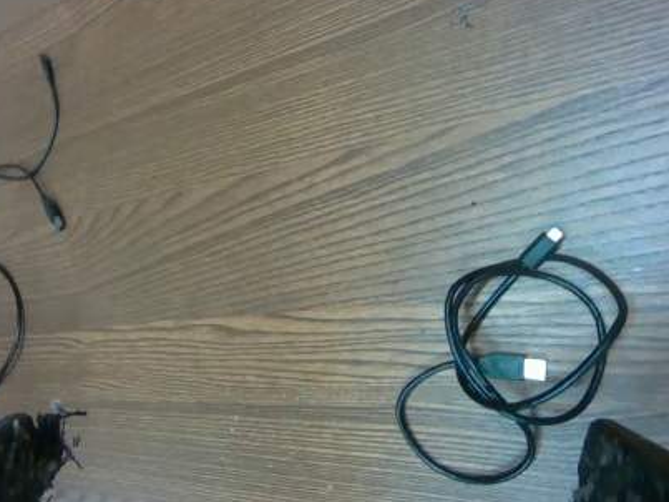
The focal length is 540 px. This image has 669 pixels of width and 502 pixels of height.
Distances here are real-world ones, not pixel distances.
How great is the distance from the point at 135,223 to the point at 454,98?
323 mm

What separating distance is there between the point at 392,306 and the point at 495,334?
0.242 ft

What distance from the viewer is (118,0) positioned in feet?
1.818

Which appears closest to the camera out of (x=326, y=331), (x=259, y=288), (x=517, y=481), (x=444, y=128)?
(x=517, y=481)

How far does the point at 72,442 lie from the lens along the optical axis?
0.547 m

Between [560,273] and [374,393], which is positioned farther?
[374,393]

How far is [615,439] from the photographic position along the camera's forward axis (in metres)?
0.087

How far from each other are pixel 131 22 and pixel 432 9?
0.324m

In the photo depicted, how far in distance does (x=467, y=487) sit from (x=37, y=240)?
51.3cm

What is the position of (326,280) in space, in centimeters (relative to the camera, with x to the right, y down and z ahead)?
(-0.7, 2.2, 41.7)

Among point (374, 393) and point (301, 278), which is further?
point (301, 278)

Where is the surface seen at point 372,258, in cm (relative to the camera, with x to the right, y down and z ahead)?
(2.8, 0.5, 39.9)

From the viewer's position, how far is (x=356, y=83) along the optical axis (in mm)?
414

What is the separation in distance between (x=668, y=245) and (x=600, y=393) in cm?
9.5

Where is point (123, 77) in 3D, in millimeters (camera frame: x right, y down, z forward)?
(-216, -178, 543)

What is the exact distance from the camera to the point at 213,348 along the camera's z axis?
465 millimetres

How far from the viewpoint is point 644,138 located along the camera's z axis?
0.320m

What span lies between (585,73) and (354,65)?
0.165m

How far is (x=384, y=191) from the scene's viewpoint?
39.8 cm

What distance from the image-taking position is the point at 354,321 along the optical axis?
0.403 m

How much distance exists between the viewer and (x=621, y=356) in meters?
0.319

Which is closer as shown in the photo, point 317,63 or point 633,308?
point 633,308

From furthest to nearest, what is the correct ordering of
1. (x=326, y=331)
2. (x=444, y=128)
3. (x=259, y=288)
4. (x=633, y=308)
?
(x=259, y=288) → (x=326, y=331) → (x=444, y=128) → (x=633, y=308)
